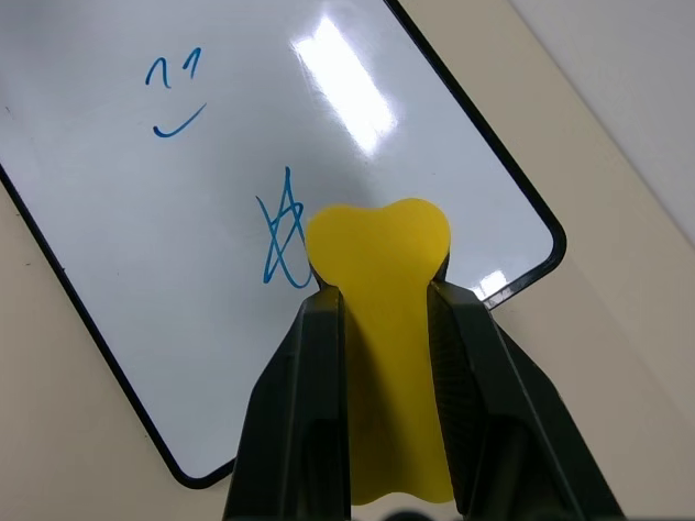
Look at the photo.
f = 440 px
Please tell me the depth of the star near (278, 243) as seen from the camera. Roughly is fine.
0.20 meters
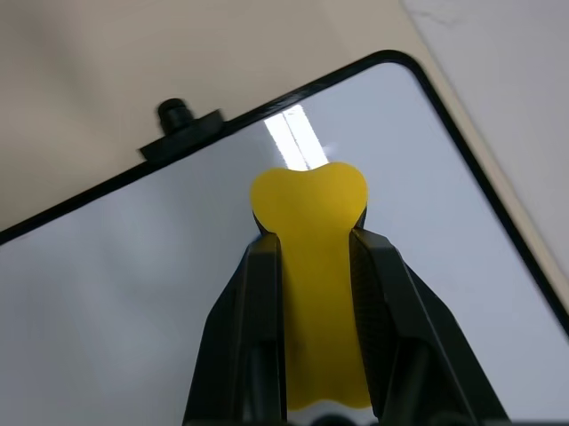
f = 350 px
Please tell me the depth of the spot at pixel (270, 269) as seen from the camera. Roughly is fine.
0.08 meters
